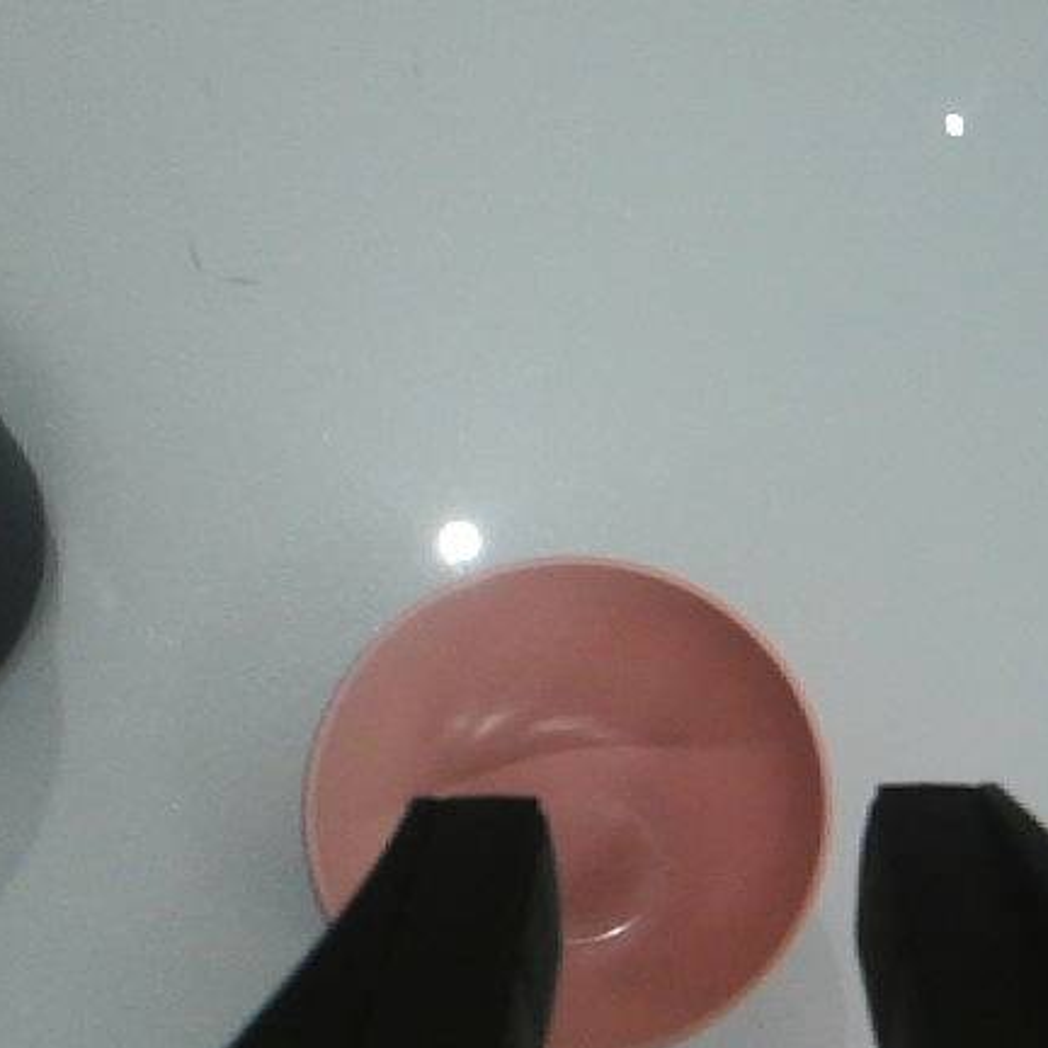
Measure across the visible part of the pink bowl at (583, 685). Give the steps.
Actual span: about 13.8 cm
Opposite edges: (364, 653), (792, 935)
Apparent span = sqrt((792 - 364)^2 + (935 - 653)^2) = 513 px
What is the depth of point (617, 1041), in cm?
30.0
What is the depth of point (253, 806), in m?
0.36
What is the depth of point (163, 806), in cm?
36.2
